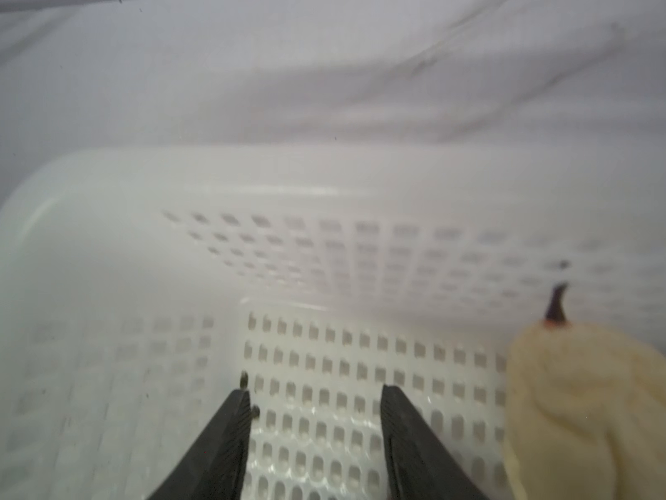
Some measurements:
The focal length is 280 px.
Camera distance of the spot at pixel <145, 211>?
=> About 9.1 cm.
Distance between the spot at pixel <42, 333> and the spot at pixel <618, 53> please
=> About 29.6 cm.
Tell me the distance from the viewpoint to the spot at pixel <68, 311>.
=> About 9.5 cm.
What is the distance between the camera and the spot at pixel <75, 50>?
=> About 22.5 cm.
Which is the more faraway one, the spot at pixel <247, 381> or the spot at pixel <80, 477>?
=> The spot at pixel <247, 381>.
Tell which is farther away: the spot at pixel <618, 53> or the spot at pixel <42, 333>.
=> The spot at pixel <618, 53>.
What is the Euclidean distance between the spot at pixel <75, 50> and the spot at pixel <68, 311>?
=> About 26.2 cm.
